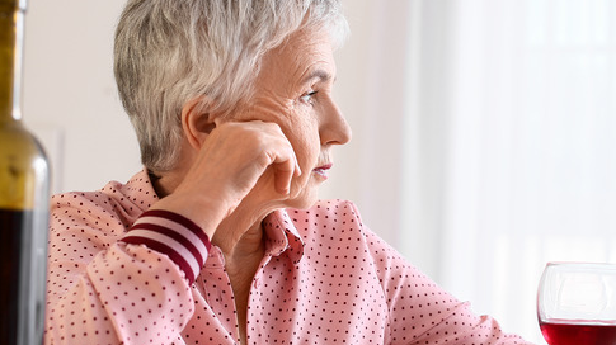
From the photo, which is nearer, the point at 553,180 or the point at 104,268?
the point at 104,268

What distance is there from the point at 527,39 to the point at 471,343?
201cm

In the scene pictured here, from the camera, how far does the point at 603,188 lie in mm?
3364

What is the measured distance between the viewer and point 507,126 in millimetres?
3522

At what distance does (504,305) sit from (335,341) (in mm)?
1976

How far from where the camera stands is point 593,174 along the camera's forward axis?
3.39 metres

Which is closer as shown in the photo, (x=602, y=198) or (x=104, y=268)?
(x=104, y=268)

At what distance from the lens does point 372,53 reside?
12.1 ft

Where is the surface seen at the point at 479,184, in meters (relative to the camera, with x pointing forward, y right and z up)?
(3.55, 0.59, -0.04)

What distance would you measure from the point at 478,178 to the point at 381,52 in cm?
56

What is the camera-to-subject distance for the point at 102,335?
1112 mm

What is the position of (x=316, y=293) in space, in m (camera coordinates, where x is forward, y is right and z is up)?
(1.67, 0.01, -0.20)

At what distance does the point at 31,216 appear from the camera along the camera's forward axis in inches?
26.5

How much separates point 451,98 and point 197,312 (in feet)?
7.31

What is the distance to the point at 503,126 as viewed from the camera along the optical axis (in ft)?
11.6

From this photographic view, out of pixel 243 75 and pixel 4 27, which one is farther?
pixel 243 75

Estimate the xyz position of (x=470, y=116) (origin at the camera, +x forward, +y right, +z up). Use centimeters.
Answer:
(358, 56, 19)

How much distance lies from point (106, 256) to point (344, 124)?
611mm

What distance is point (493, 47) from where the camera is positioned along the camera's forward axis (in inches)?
140

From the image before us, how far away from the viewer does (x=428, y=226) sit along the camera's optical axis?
3.58m

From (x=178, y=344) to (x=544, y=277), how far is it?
0.53 m

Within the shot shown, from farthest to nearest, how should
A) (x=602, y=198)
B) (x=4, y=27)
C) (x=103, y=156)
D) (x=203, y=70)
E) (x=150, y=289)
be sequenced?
(x=103, y=156)
(x=602, y=198)
(x=203, y=70)
(x=150, y=289)
(x=4, y=27)

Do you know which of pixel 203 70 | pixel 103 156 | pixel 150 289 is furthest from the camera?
pixel 103 156
